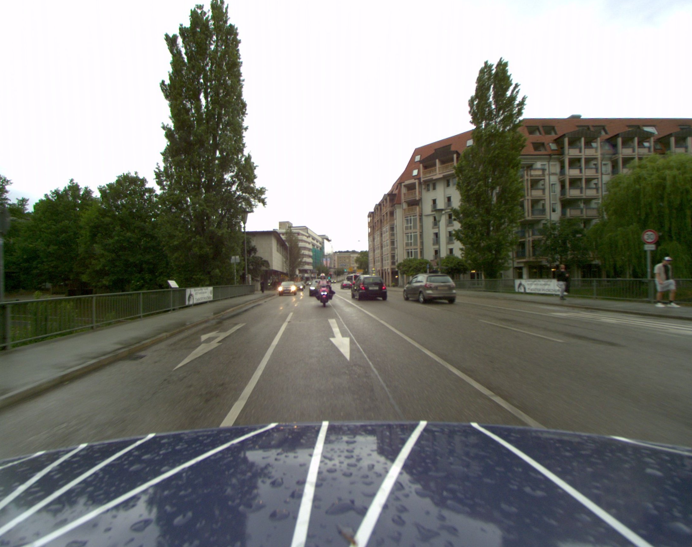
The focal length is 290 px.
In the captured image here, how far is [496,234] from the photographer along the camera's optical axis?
33881mm

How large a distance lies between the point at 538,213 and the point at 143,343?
153ft

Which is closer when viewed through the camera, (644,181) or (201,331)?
(201,331)

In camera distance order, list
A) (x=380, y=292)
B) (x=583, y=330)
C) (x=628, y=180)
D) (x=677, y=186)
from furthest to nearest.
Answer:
(x=628, y=180) > (x=677, y=186) > (x=380, y=292) > (x=583, y=330)

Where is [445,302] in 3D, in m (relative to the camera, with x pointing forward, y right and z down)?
(13.49, 4.43, 1.31)

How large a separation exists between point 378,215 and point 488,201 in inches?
1358

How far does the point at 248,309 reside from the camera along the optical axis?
612 inches

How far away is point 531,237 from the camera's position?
40.7 metres

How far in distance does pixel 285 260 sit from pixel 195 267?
3566 centimetres

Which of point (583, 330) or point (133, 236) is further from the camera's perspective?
point (133, 236)

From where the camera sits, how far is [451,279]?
49.8 feet

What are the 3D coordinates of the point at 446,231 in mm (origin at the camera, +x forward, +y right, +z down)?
(47361, 15727, -6693)

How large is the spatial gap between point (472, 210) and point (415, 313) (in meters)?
25.3

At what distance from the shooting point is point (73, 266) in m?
27.4

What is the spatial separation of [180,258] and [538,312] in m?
27.1

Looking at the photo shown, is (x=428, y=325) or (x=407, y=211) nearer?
(x=428, y=325)

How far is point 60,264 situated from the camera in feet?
86.3

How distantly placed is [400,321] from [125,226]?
95.3ft

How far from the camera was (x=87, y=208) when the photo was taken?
29429 mm

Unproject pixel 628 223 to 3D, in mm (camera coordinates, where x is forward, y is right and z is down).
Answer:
(33831, 30481, -5392)

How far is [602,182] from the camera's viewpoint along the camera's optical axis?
43.4 m

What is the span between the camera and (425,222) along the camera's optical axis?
49.5 metres

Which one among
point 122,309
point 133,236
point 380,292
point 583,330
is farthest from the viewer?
point 133,236
